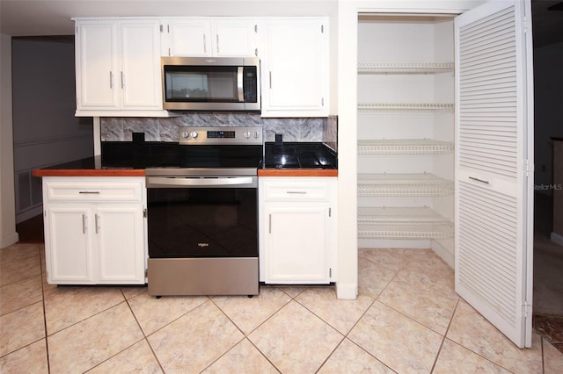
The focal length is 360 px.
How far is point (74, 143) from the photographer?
5.25 m

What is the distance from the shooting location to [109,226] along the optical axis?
2.50 m

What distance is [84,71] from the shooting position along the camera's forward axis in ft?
9.14

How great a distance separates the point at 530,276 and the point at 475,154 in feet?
2.49

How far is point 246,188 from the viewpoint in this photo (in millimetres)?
2422

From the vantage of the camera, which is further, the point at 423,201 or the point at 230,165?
the point at 423,201

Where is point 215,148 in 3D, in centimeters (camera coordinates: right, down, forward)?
(-57, -33, 310)

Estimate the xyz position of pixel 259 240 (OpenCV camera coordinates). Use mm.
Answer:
(-156, 371, 2520)

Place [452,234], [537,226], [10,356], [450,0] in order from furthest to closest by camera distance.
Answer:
[537,226], [452,234], [450,0], [10,356]

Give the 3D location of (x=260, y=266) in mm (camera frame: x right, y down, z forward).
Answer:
(-146, 561, 2549)

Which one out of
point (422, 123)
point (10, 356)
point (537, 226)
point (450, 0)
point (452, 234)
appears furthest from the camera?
point (537, 226)

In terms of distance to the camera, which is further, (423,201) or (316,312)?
(423,201)

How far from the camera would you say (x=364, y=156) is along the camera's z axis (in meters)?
3.41

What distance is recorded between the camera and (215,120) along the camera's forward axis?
313 cm

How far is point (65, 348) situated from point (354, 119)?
2.17m

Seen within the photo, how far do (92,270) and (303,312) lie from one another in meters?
1.50

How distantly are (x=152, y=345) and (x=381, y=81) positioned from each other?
279 cm

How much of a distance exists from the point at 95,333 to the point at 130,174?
997 mm

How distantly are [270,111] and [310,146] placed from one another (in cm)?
56

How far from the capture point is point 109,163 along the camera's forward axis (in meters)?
2.73

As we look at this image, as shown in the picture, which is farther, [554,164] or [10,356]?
[554,164]

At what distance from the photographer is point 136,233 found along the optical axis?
98.5 inches

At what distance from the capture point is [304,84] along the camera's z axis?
2758 mm
